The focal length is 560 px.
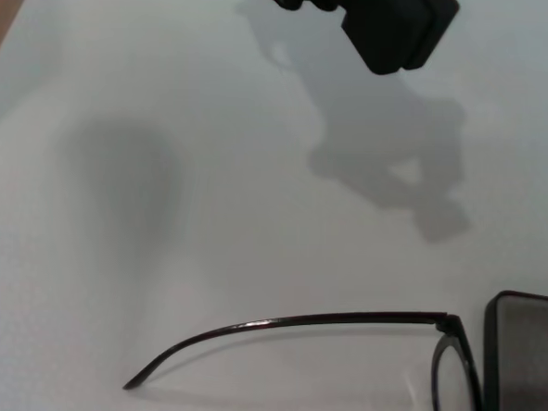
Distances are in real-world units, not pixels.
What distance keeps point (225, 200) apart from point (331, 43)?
12.7cm

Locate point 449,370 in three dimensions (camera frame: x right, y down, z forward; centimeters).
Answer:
(8.4, 8.0, 27.0)

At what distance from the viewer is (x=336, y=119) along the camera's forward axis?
0.33m

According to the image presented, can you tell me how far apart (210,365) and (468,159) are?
7.26 inches

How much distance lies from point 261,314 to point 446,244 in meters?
0.11

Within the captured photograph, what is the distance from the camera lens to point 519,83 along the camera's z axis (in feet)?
1.14

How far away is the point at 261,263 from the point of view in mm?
289

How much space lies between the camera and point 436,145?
326mm

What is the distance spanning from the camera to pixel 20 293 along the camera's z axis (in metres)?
0.27

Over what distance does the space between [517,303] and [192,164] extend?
18.3cm

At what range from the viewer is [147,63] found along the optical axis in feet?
1.11

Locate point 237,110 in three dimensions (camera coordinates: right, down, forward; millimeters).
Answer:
(-21, -55, 328)

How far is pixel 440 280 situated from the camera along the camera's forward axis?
292mm

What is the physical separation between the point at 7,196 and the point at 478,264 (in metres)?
0.25

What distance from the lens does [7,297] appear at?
0.889 feet

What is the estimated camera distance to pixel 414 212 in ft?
1.01

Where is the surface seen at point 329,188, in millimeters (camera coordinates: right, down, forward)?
(31, -10, 311)

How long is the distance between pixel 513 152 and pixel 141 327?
0.23m
